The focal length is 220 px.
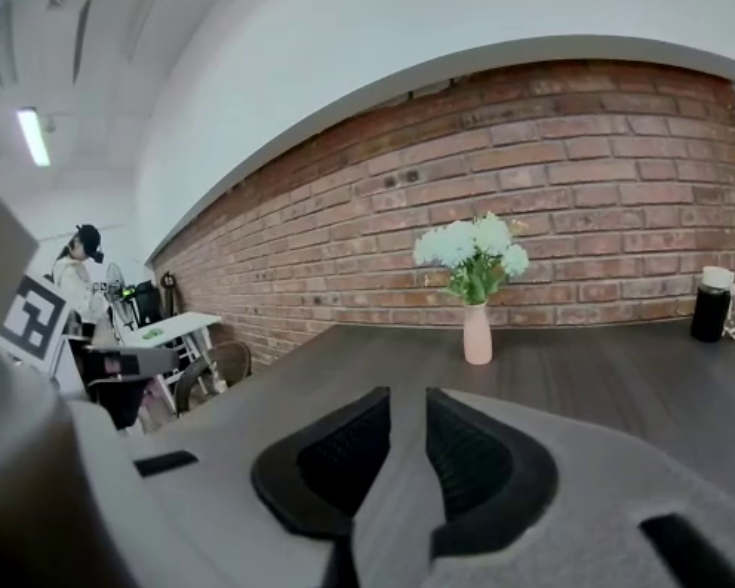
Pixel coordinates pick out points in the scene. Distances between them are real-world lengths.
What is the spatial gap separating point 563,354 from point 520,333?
0.13m

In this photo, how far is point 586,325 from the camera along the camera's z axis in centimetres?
40.2

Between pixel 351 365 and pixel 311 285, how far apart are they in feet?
1.44

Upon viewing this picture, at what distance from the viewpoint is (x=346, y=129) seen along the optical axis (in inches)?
24.44

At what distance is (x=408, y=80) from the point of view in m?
0.40

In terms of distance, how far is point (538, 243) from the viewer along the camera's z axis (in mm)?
428

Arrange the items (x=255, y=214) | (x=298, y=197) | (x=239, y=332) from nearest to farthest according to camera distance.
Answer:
(x=298, y=197) < (x=255, y=214) < (x=239, y=332)

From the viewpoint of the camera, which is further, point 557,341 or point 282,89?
point 282,89

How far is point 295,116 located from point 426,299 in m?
0.67

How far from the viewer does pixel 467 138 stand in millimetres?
448

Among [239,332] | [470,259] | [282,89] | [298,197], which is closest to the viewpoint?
[470,259]

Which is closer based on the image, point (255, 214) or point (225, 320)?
point (255, 214)

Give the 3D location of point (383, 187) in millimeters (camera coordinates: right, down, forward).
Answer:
(39, -310, 610)

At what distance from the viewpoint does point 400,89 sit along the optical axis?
435mm

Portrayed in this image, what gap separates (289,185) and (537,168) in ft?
2.72

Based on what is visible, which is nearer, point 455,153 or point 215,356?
point 455,153

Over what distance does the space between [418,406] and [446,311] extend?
32.6 centimetres

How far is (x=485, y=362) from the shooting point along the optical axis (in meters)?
0.41

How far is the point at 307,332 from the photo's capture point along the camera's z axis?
3.199 ft

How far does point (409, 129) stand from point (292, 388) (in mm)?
714

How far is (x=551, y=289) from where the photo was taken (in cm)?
43.5

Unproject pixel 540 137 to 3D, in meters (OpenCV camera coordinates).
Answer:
(0.389, -0.369, 0.353)

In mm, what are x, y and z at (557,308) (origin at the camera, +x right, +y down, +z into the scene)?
(470, 44, 437)
